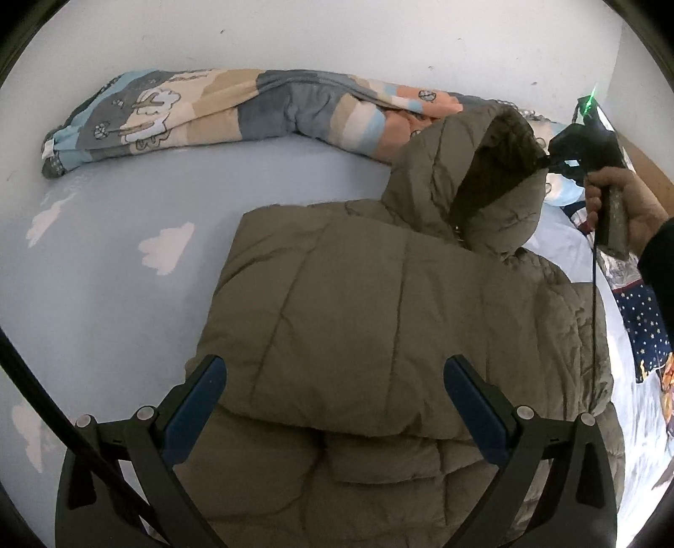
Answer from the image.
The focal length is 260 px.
1. Depth to the surface at (511, 96), please.
654 mm.
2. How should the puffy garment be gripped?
Gently, by a fold of fabric
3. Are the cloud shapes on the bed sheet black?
No, the cloud shapes are pale, a whitish pink.
4. What distance is the surface at (335, 135) from the camera at?
439 mm.
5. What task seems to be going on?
Folding a jacket on a bed
6. How much farther than the olive puffer jacket at pixel (379, 321) is the hood at pixel (485, 169) from the camera?
221 mm.
